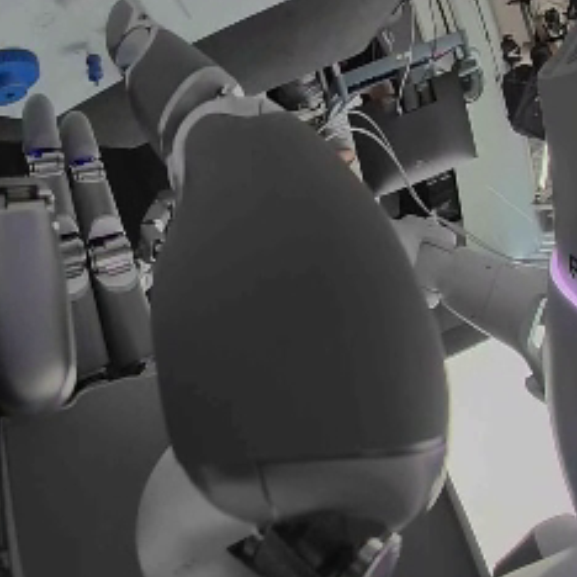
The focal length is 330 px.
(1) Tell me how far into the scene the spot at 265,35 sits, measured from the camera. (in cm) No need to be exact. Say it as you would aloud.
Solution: Thirty-seven centimetres.
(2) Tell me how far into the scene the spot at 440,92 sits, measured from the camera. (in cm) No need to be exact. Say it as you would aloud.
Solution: One hundred forty-two centimetres.
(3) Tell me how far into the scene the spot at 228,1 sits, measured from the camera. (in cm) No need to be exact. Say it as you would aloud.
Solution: Twenty-four centimetres.
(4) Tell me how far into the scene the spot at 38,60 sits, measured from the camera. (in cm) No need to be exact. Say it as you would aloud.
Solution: Eighteen centimetres.
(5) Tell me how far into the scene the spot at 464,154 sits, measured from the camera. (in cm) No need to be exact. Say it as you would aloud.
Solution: One hundred forty-nine centimetres.
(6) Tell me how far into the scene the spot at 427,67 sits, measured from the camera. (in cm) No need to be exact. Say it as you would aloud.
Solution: One hundred forty-one centimetres.
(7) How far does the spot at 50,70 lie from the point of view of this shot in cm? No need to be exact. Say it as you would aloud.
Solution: Twenty-one centimetres.
